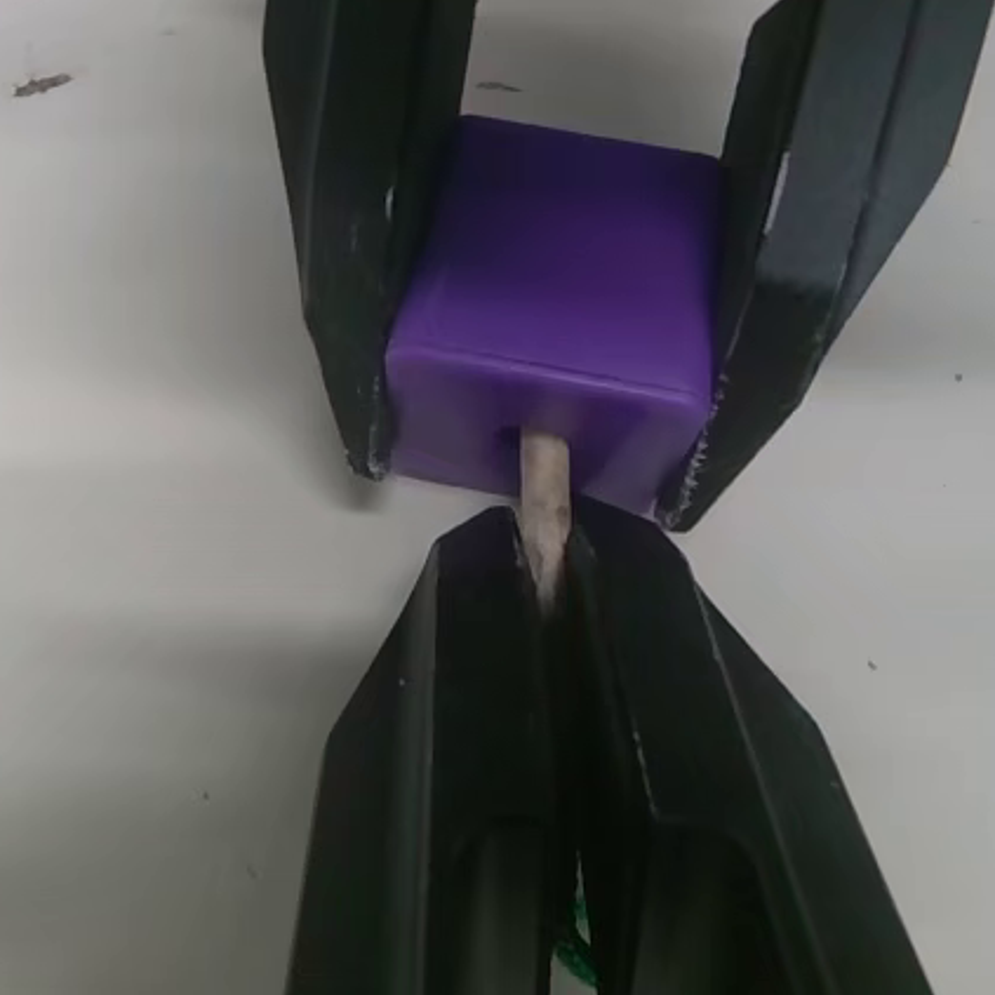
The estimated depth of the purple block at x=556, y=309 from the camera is 0.083m.
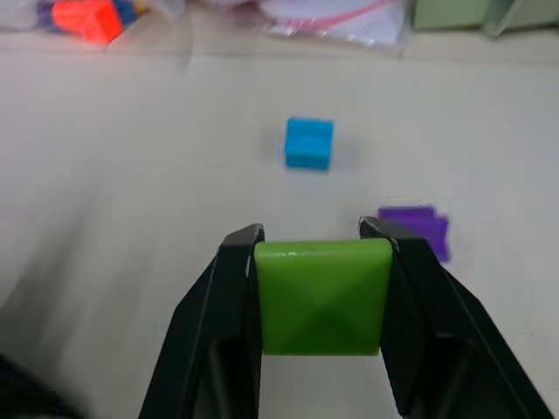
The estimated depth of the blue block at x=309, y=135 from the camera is 0.232m.
